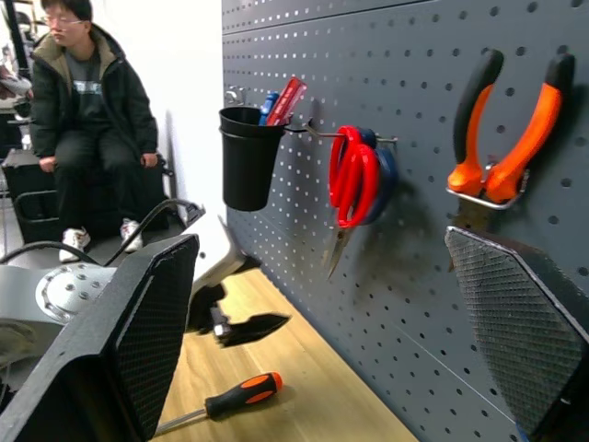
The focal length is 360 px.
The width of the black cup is 2.5 inches.
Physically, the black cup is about 5.4 inches in length.
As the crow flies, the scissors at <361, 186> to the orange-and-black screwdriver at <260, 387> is 10.0 inches.
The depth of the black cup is 16.8 inches.
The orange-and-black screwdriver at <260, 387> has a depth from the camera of 15.9 inches.
